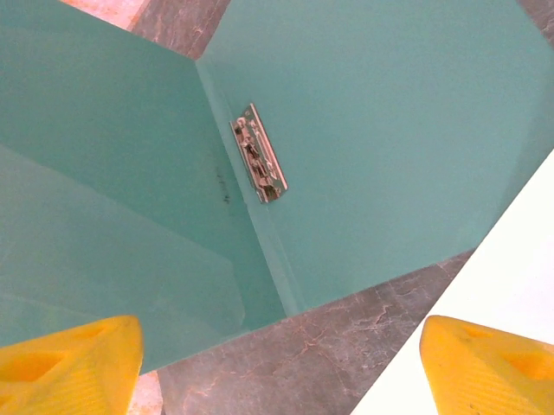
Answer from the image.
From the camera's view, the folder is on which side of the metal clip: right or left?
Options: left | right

right

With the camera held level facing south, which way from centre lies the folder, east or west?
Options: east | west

west

